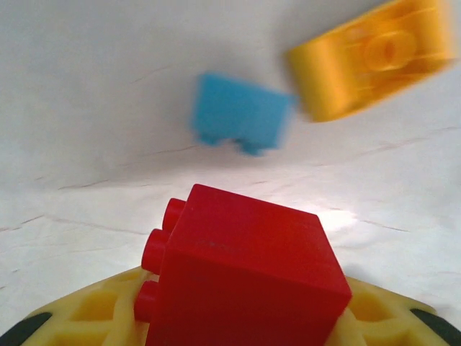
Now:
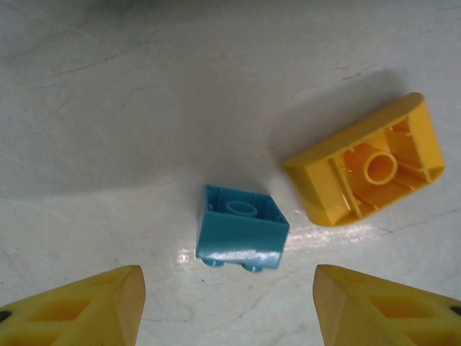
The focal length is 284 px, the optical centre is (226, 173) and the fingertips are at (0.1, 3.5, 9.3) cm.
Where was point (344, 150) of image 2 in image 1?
[355, 25]
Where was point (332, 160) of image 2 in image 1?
[341, 37]
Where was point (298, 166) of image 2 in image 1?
[304, 46]
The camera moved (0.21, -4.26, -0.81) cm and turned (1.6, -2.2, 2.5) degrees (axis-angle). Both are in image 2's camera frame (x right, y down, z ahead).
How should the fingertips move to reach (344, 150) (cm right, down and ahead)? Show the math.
In image 1: (355, 25)
Lens distortion: small
Without the rotation = (355, 25) rotated by (-1.6, 2.2, -2.5) degrees = (360, 27)
Shift in y = 27 - 150 = -123 px
Pixels from centre = 27 - 173 = -146 px
Depth = (focal length * move down - pixels from centre * move ahead) / shift = (284 * (-4.26) - (-146) * (-0.81)) / (-123) = (-1209.84 - 118.26) / (-123) = -1328.1 / (-123) = 10.8 cm
Right of the camera = (x - centre x) * depth / focal length = (344 - 226) * 10.8 / 284 = 4.5 cm
Down from the camera = (y - centre y) * depth / focal length = (150 - 173) * 10.8 / 284 = -0.9 cm
Offset = (right, down, depth) - fingertips = (4.5, -0.9, 10.8) - (0.1, 3.5, 9.3) = (4.4, -4.4, 1.5) cm
If I closed now, would that point be between the fingertips? no
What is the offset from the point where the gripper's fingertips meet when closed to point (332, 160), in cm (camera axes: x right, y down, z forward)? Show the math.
In image 1: (341, 37)
Lens distortion: small
Without the rotation = (341, 37) rotated by (-1.6, 2.2, -2.5) degrees = (346, 39)
Shift in y = 39 - 160 = -121 px
Pixels from centre = 39 - 173 = -134 px
Depth = (focal length * move down - pixels from centre * move ahead) / shift = (284 * (-4.26) - (-134) * (-0.81)) / (-121) = (-1209.84 - 108.54) / (-121) = -1318.38 / (-121) = 10.9 cm
Right of the camera = (x - centre x) * depth / focal length = (332 - 226) * 10.9 / 284 = 4.1 cm
Down from the camera = (y - centre y) * depth / focal length = (160 - 173) * 10.9 / 284 = -0.5 cm
Offset = (right, down, depth) - fingertips = (4.1, -0.5, 10.9) - (0.1, 3.5, 9.3) = (4.0, -4.0, 1.6) cm
If I closed now, would that point be between the fingertips? no
